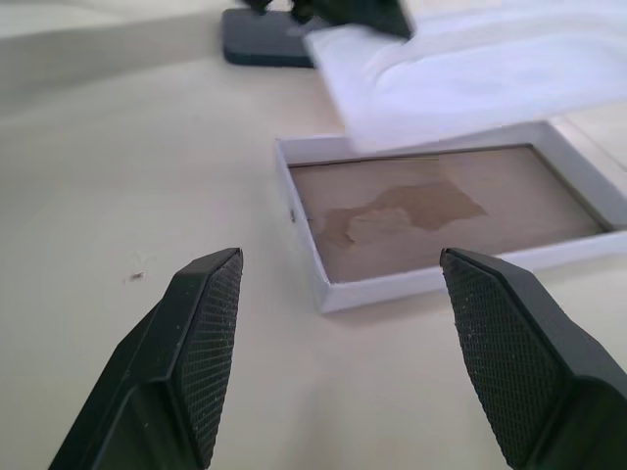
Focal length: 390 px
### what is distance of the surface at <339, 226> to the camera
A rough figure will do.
Approximately 0.20 metres.

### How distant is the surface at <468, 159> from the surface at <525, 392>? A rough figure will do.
Estimated: 0.21 metres.

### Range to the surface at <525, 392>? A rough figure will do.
Maybe 0.07 metres.

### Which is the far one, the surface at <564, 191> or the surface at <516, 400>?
The surface at <564, 191> is deeper.

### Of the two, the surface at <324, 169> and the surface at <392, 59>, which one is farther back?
I think the surface at <324, 169>.

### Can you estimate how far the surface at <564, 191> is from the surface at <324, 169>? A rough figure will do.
Looks like 0.15 metres.

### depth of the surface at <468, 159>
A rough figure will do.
Depth: 0.25 metres.

